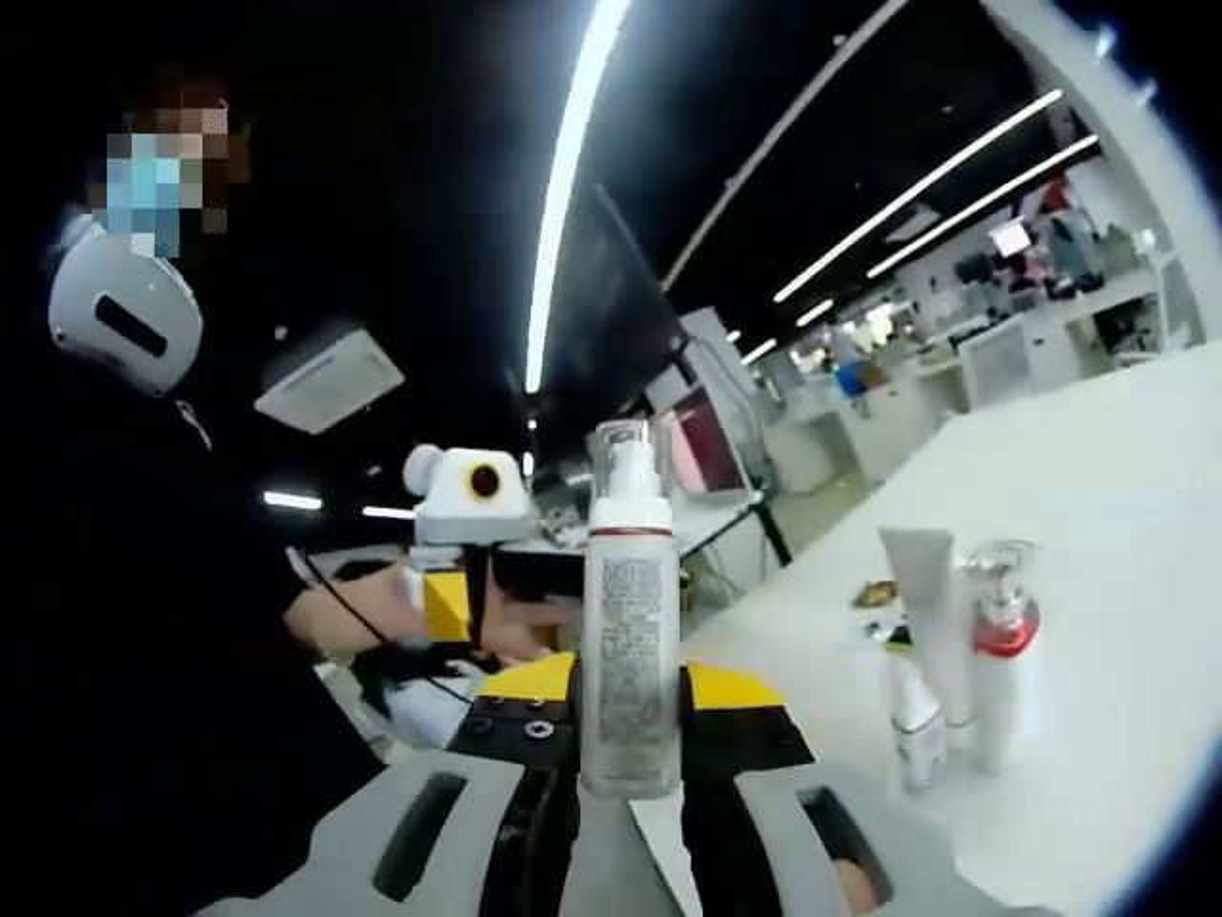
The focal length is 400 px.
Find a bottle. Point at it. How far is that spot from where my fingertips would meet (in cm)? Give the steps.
Where the fingertips would meet: pixel (668, 640), depth ~ 12.8 cm
Bottle: pixel (631, 629), depth ~ 10.5 cm
Ahead = object depth - fingertip depth = 10.5 - 12.8 = -2.3 cm
Right of the fingertips ~ -1.2 cm
Down from the fingertips ~ -1.3 cm
Total distance = sqrt(ahead**2 + right**2 + down**2) = sqrt((-2.3)**2 + (-1.2)**2 + (-1.3)**2) = 2.9 cm
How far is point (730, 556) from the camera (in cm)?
211.5
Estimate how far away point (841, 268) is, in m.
4.896
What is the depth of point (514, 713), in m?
0.071
